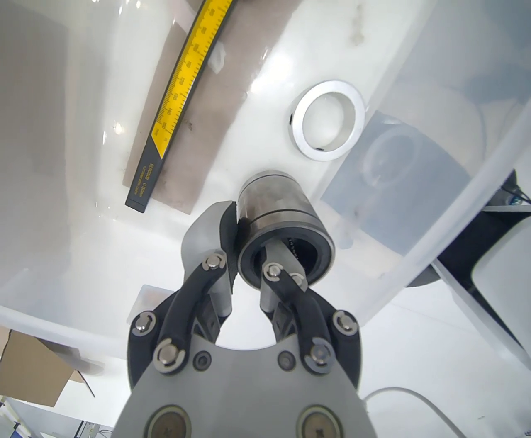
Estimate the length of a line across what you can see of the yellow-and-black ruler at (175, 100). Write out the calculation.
Actual span ≈ 1.7 cm
Edges: (163, 95), (187, 106)
Span in pixels = sqrt((187 - 163)^2 + (106 - 95)^2) = 26 px
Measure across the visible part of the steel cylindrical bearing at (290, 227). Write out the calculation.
Actual span ≈ 5.1 cm
Edges: (238, 231), (323, 225)
Span in pixels = sqrt((323 - 238)^2 + (231 - 225)^2) = 85 px
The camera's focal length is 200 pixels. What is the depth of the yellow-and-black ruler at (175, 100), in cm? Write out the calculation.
Distance from the camera = focal length * actual span / span in pixels = 200 * 1.7 / 26 = 13.1 cm
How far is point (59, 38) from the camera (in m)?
0.110
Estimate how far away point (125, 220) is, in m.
0.175
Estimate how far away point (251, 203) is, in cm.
13.3
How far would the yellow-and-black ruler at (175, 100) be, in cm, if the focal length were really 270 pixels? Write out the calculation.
Distance from the camera = focal length * actual span / span in pixels = 270 * 1.7 / 26 = 17.7 cm
